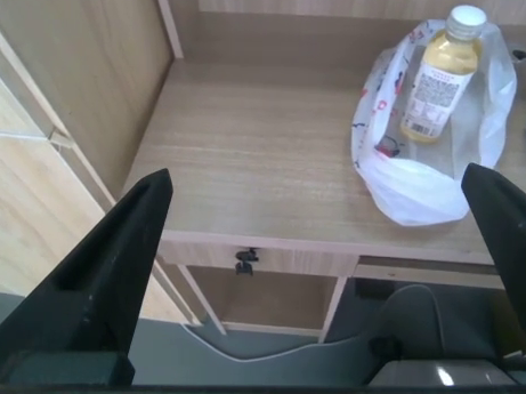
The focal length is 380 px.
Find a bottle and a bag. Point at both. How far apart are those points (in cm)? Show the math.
Bottle: pixel (448, 64), depth: about 42.2 cm
Bag: pixel (411, 171), depth: about 38.9 cm
Difference across the image: about 13.4 cm
Depth difference = 42.2 - 38.9 = 3.3 cm
Total distance = sqrt(difference across the image^2 + depth difference^2) = sqrt(13.4^2 + 3.3^2) = 13.8 cm
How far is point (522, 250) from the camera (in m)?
0.098
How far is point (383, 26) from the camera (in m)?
0.678
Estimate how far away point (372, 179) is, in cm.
42.7
